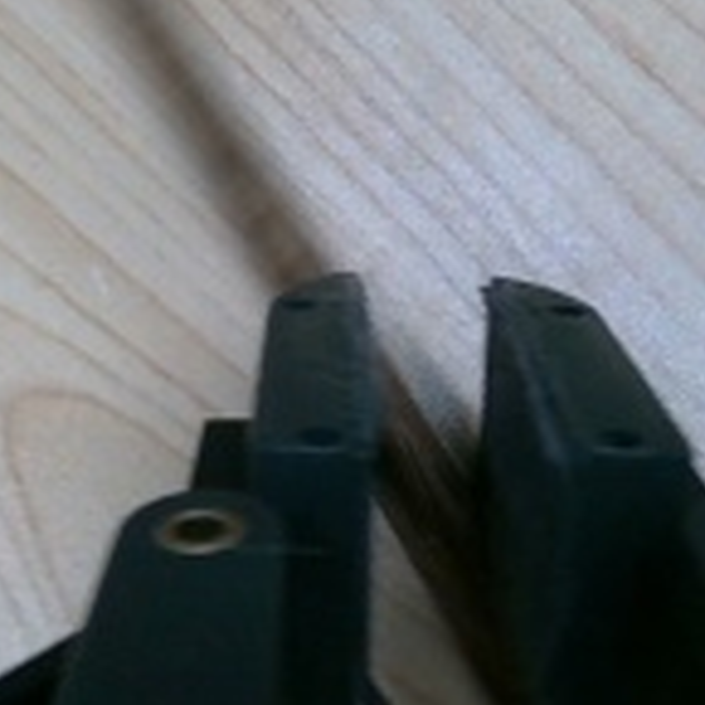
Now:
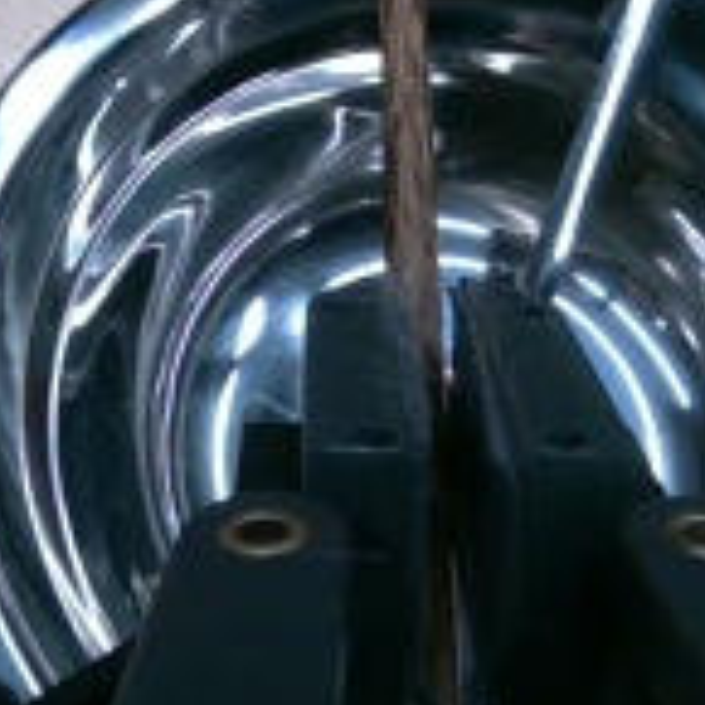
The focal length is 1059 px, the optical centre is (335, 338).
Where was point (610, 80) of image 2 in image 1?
out of view
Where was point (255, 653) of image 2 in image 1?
on the gripper
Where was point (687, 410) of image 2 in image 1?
out of view
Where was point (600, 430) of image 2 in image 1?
on the gripper
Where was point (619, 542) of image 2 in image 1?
on the gripper
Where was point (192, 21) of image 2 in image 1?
out of view
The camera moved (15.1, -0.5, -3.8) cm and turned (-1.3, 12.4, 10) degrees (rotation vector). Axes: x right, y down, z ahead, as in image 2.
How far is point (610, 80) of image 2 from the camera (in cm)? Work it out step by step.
In image 1: out of view, so can't triangulate
Estimated depth ~ 14.3 cm
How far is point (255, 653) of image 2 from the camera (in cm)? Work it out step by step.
In image 1: it moves with the camera, so can't triangulate
Estimated depth ~ 6.2 cm
